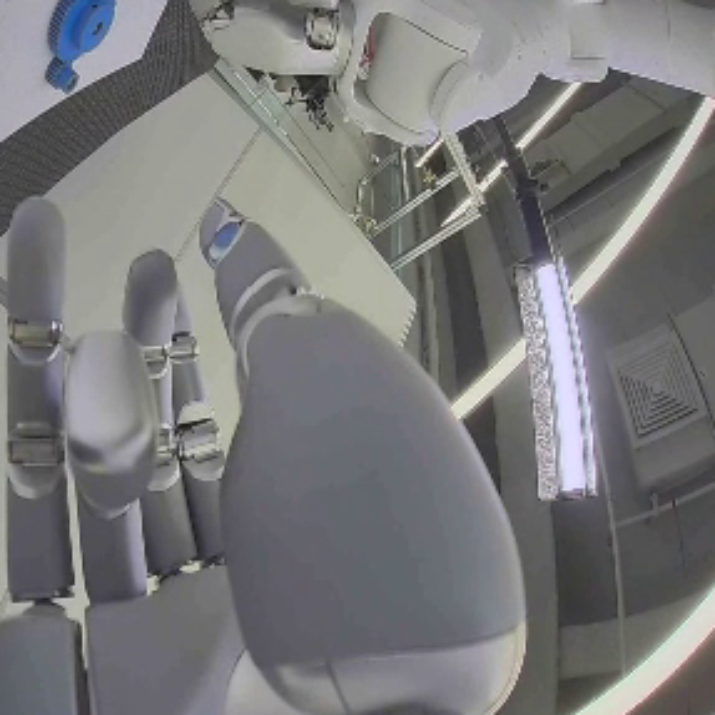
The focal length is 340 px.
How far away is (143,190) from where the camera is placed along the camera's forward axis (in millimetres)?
964

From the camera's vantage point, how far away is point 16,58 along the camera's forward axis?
10.5cm

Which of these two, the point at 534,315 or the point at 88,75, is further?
the point at 534,315

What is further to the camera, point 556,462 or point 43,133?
point 556,462

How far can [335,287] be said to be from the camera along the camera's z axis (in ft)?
4.679

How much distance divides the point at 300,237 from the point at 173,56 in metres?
0.996

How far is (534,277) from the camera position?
0.683 m

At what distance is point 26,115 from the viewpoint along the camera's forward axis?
15.3 centimetres

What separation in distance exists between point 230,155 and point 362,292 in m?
0.756

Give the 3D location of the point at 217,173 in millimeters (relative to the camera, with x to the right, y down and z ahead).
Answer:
(-561, -640, 1268)

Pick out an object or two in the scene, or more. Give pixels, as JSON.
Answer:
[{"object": "gear", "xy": [83, 8]}]

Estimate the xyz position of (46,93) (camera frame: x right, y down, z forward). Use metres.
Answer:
(-0.237, -0.182, 0.161)

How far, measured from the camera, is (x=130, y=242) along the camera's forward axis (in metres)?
0.948

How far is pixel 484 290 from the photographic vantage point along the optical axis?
2.923 metres

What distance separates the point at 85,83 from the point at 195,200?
108.8 centimetres

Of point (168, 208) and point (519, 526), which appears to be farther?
point (519, 526)

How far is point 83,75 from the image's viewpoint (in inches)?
7.88

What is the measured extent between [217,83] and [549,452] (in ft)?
4.907
